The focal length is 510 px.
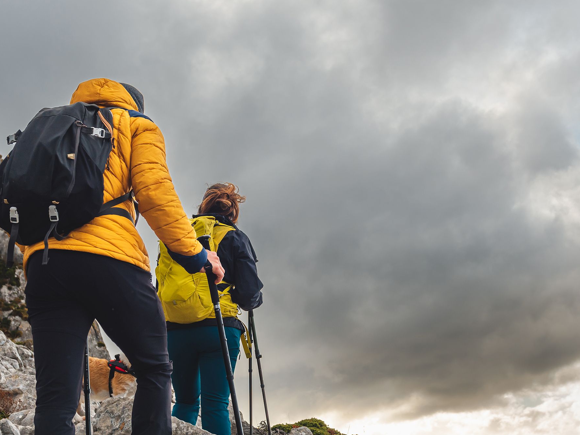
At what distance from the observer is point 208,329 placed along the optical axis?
17.2ft

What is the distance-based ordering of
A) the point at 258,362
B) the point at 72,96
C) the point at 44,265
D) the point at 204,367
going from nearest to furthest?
the point at 44,265, the point at 72,96, the point at 204,367, the point at 258,362

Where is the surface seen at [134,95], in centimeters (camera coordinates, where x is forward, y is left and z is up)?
(411, 127, 99)

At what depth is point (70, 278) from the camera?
3.02 metres

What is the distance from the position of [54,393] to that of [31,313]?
19.9 inches

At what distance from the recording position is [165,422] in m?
3.40

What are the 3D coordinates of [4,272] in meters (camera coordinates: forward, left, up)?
(33.08, 18.94, -3.66)

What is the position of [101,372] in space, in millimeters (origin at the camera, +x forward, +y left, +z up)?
(11044, 4189, -3443)

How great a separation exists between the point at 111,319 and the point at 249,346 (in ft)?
10.3

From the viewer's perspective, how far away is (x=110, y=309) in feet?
10.3

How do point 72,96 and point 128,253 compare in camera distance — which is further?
point 72,96

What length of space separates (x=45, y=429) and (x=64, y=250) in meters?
1.07

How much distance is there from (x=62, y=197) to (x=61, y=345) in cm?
91

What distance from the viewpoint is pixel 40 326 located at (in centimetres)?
309

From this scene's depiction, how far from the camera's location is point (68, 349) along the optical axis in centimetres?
307

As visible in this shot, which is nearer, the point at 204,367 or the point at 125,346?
the point at 125,346

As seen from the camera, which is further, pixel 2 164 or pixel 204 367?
pixel 204 367

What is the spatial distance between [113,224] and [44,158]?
564 mm

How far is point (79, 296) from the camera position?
10.1ft

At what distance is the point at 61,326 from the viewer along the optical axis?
3084 mm

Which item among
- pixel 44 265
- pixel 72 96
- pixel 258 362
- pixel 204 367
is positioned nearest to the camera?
pixel 44 265

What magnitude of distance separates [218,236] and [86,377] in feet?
7.19

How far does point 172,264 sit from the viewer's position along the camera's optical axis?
18.0ft
